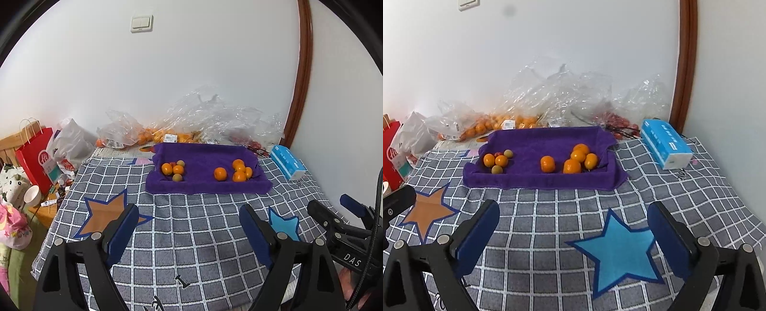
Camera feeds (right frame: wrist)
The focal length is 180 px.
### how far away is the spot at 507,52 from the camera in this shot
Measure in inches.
20.8 inches

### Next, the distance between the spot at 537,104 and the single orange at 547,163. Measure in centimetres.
26.2 centimetres

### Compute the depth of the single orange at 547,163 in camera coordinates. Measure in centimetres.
40.8 centimetres

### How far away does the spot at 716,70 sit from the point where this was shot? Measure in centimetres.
40.6 centimetres

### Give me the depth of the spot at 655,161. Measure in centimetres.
43.8 centimetres

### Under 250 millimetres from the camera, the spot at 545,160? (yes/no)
no

